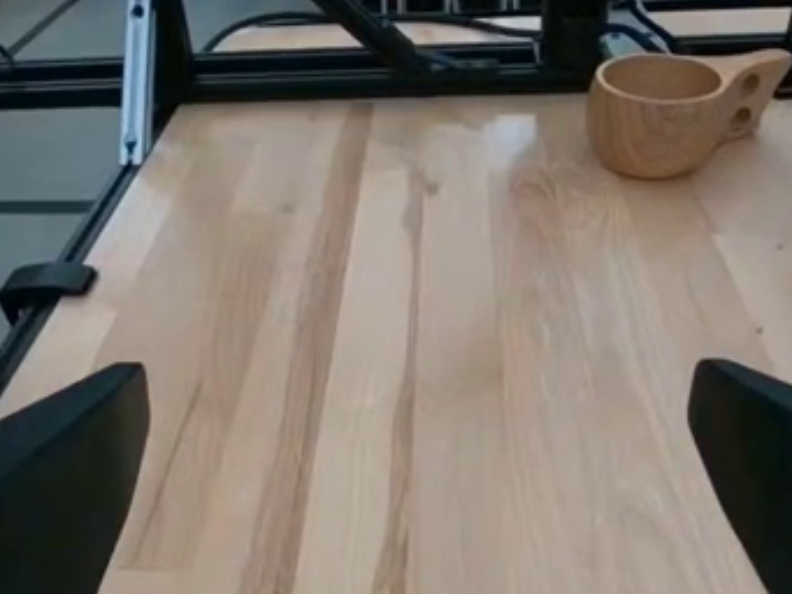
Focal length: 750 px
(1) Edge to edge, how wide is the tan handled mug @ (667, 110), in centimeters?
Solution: 8.4 cm.
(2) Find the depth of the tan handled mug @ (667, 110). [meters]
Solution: 0.498 m.
